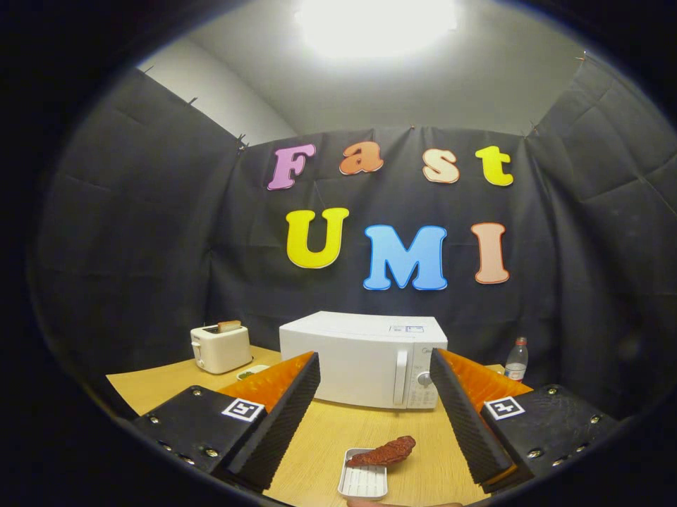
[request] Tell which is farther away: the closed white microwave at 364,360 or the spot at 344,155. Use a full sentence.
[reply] Between the closed white microwave at 364,360 and the spot at 344,155, the object deeper in the scene is the spot at 344,155.
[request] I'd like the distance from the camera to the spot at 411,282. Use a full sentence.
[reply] The range from the camera to the spot at 411,282 is 88.6 cm.
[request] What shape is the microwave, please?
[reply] The microwave is shaped like a rectangular box.
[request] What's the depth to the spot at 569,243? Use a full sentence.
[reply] The distance between the lens and the spot at 569,243 is 61.3 cm.
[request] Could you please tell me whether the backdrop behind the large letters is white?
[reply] No, it's black.
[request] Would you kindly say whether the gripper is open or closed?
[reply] It's open.
